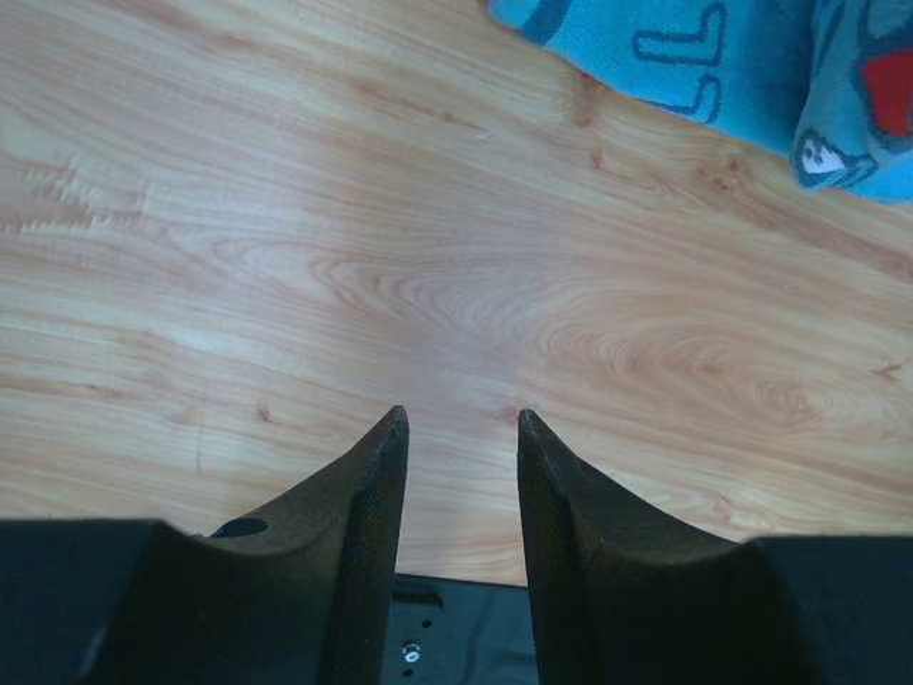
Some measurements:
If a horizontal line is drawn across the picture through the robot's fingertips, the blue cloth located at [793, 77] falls above it.
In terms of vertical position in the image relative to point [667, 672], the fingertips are further up.
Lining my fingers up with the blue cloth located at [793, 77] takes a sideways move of 15.8 centimetres right.
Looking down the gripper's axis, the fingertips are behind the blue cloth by 19.1 centimetres.
